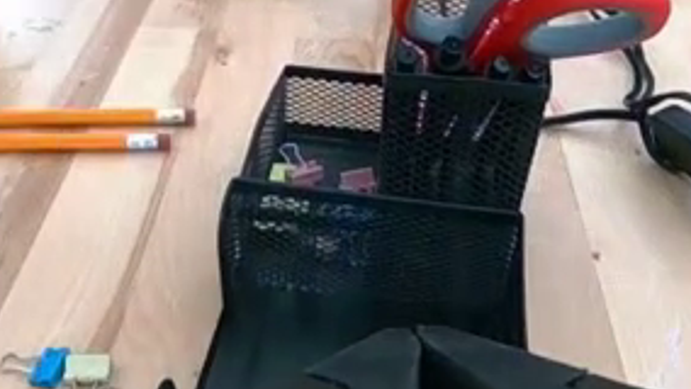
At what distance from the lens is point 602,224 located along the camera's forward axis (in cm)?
34.8

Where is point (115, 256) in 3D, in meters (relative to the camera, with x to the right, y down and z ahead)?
(-0.095, 0.026, 0.321)

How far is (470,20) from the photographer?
25.7 centimetres

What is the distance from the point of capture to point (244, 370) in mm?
276

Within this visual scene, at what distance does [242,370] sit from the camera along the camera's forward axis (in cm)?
27.6

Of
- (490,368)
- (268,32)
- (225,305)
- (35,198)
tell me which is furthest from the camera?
(268,32)

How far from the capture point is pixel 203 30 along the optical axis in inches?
18.40

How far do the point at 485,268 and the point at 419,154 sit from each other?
0.154ft

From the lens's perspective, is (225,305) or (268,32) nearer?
(225,305)

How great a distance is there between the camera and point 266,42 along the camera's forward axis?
0.460 metres

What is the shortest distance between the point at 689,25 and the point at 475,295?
307mm

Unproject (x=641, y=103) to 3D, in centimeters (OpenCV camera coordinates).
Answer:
(14.9, -4.6, 39.8)

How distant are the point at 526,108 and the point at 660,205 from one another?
0.129m

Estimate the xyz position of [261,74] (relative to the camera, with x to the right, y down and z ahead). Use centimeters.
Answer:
(-4.6, -6.6, 43.2)

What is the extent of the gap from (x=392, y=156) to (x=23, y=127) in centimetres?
20.0

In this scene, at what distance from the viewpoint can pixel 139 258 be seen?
321 millimetres

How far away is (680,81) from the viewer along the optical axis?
1.460 ft

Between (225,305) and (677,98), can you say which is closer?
(225,305)

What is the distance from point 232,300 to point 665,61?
0.308 meters

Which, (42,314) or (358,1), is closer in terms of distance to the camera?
(42,314)

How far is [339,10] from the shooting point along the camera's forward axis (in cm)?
49.3

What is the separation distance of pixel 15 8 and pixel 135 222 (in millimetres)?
219

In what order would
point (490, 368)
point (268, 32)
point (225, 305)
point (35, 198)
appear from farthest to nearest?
point (268, 32) > point (35, 198) > point (225, 305) > point (490, 368)
